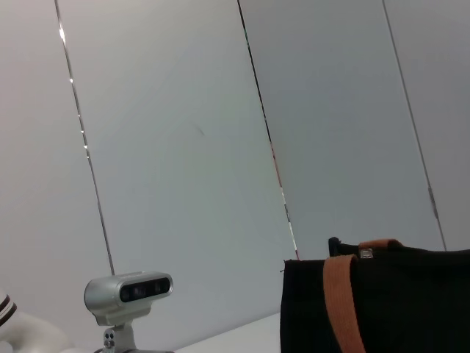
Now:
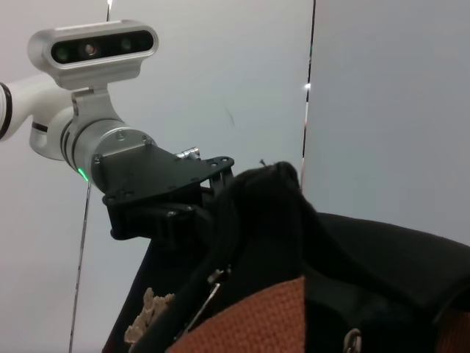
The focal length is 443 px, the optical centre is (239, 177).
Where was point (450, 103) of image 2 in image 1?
[368, 71]
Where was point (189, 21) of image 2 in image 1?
[139, 62]
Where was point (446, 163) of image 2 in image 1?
[378, 120]
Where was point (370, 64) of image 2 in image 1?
[299, 52]
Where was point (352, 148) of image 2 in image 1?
[306, 126]
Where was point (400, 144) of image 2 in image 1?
[341, 113]
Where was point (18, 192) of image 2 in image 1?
[48, 249]
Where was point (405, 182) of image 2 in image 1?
[353, 142]
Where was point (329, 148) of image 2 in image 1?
[288, 130]
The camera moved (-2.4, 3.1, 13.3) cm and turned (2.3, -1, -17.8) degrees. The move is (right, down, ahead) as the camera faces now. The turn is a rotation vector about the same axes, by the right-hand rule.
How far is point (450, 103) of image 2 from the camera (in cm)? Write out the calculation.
Same point in image 1: (368, 71)
Lens distortion: small
With the camera's turn undone = (368, 71) rotated by (-2.3, 1, 17.8) degrees = (399, 134)
Shift in x = 399 - 450 = -51 px
Pixels from centre = 399 - 239 = 160 px
Depth = (focal length * move right - pixels from centre * move ahead) / shift = (443 * (-2.4) - 160 * 13.3) / (-51) = (-1063.2 - 2128) / (-51) = -3191.2 / (-51) = 62.6 cm
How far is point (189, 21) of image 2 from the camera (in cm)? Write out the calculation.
Same point in image 1: (139, 62)
Lens distortion: small
With the camera's turn undone = (139, 62) rotated by (-2.3, 1, 17.8) degrees = (185, 57)
Shift in y = 57 - 21 = 36 px
Pixels from centre = 57 - 177 = -120 px
Depth = (focal length * move down - pixels from centre * move ahead) / shift = (443 * 3.1 - (-120) * 13.3) / 36 = (1373.3 - (-1596)) / 36 = 2969.3 / 36 = 82.5 cm
